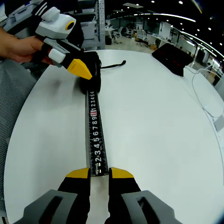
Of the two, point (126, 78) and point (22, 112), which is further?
point (126, 78)

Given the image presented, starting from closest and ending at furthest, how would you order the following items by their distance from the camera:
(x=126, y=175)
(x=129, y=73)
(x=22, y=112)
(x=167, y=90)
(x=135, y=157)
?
(x=126, y=175), (x=135, y=157), (x=22, y=112), (x=167, y=90), (x=129, y=73)

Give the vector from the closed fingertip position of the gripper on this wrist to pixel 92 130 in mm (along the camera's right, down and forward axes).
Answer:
(-17, -43, 18)

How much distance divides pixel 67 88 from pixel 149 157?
24.4cm

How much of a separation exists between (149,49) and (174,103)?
4.098 m

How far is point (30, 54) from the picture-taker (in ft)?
0.484

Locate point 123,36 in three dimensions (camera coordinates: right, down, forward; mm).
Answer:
(688, -3875, 3938)

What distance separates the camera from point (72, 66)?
16.2 centimetres

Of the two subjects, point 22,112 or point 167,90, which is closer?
point 22,112

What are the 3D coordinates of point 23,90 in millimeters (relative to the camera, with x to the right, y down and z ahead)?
(-277, -75, 213)

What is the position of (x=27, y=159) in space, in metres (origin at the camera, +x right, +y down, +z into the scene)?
(-0.150, 0.084, 0.113)

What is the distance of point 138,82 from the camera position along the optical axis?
26.9 centimetres

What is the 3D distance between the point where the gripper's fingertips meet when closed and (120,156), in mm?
33

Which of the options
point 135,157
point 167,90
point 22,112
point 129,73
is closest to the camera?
point 135,157

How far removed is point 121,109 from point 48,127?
150 mm

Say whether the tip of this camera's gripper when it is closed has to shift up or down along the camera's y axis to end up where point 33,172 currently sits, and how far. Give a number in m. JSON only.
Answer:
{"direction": "down", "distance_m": 0.031}

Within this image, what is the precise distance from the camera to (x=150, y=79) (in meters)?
0.291

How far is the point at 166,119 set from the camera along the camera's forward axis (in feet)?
0.638

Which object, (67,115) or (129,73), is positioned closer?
(67,115)

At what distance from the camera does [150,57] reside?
0.454 metres

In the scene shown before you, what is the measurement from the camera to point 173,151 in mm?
150

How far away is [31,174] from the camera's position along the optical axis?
98 mm

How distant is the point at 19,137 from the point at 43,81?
8.26 inches

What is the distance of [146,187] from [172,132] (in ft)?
0.389

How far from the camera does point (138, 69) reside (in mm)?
326

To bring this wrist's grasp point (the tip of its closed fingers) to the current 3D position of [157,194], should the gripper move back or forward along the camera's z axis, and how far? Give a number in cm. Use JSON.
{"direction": "back", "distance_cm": 1.8}

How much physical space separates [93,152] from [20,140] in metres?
0.165
